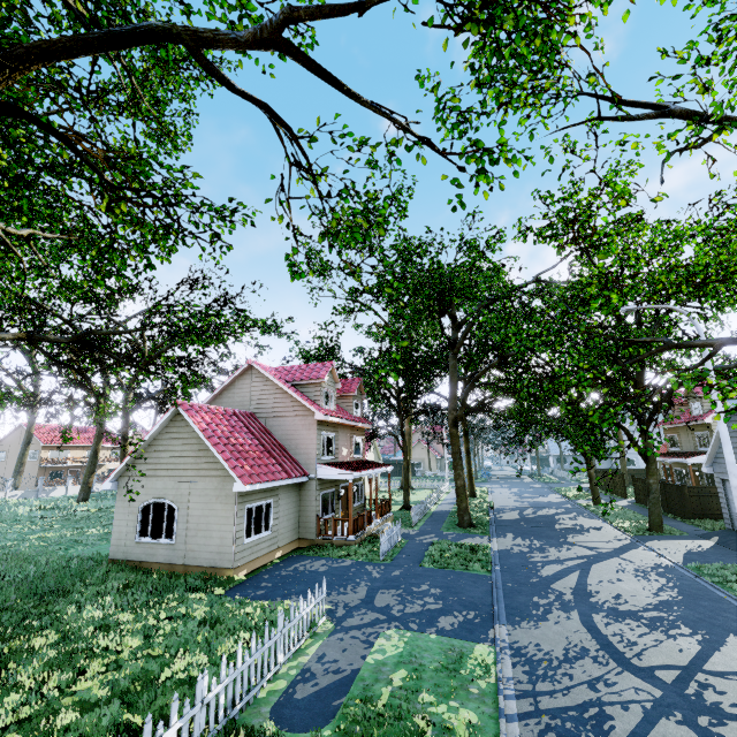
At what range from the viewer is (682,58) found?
5113 mm

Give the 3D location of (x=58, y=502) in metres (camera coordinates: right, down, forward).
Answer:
(-30.74, 13.29, 36.50)

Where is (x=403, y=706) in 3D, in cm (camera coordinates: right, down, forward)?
(65, 623, 679)

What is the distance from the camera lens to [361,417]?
85.1 ft

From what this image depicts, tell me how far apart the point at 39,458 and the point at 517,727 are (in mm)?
68541

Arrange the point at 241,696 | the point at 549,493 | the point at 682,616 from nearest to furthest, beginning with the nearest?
the point at 241,696, the point at 682,616, the point at 549,493

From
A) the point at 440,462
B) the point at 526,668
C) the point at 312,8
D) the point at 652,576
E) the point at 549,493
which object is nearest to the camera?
the point at 312,8

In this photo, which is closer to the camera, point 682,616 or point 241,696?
point 241,696

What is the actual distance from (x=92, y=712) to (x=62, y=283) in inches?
591

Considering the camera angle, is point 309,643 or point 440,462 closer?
point 309,643

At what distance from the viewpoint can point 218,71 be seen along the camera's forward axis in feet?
15.9

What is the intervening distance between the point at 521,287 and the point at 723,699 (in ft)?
65.5

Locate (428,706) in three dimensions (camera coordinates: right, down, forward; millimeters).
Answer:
(1114, 6230, 6793)

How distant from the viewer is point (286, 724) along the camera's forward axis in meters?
6.38

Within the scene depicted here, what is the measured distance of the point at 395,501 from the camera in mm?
33281

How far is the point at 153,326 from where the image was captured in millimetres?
11328

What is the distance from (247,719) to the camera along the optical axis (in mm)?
6535

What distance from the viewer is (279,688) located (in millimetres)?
7359

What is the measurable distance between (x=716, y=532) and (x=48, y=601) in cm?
2795

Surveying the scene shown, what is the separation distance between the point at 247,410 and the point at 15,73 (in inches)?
679

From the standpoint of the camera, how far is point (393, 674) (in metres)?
7.73

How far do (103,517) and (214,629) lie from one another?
2470 cm

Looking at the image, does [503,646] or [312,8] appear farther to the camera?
[503,646]
